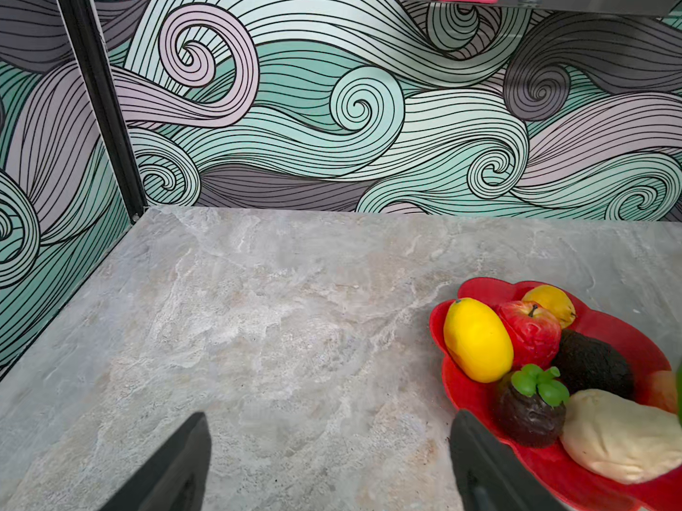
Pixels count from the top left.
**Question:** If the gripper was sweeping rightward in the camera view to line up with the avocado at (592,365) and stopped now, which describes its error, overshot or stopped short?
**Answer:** Stopped short.

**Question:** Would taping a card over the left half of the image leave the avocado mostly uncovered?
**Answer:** Yes.

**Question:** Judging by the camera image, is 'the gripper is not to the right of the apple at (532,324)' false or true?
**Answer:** True.

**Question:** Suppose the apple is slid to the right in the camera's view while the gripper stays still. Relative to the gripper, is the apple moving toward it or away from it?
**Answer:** Away from it.

